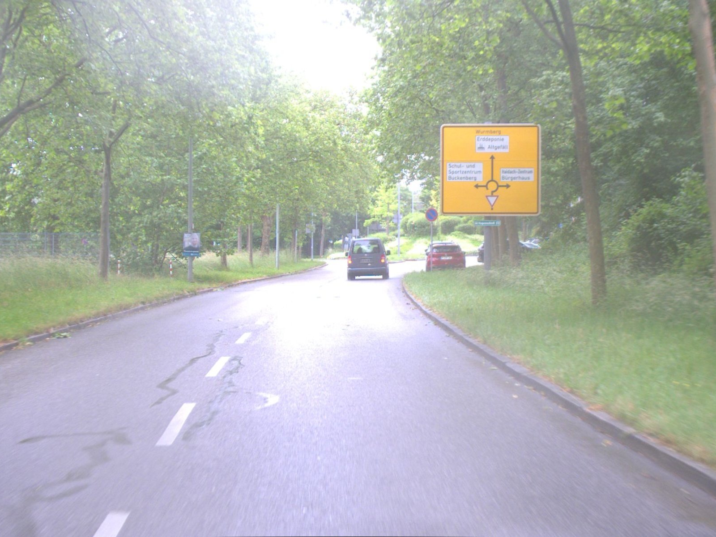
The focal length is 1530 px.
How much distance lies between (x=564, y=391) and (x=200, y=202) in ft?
158

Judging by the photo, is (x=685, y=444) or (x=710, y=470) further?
(x=685, y=444)

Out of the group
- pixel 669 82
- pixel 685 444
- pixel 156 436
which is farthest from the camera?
pixel 669 82

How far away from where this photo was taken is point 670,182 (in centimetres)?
3854

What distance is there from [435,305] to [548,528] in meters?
27.7

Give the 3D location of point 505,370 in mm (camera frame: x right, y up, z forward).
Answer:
(1833, -1261, 19147)

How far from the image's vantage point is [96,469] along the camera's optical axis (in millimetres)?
10717

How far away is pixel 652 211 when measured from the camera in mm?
33674

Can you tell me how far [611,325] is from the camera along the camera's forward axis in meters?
23.9

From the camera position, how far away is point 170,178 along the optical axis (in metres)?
53.9

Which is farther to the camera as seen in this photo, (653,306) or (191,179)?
(191,179)

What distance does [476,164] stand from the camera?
4251cm

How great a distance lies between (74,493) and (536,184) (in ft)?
110

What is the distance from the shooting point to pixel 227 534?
27.1ft

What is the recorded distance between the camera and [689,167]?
126 ft

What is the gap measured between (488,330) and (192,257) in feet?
128

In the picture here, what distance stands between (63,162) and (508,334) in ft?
117

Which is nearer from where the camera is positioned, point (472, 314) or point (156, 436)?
point (156, 436)

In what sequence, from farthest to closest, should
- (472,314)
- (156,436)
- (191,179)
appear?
(191,179)
(472,314)
(156,436)

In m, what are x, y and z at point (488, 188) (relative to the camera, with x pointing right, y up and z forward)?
(3.61, 2.20, 42.50)

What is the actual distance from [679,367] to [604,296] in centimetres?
1325

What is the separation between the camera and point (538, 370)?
59.0 ft

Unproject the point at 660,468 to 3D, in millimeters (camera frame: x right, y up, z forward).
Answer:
(2173, -1428, 11040)
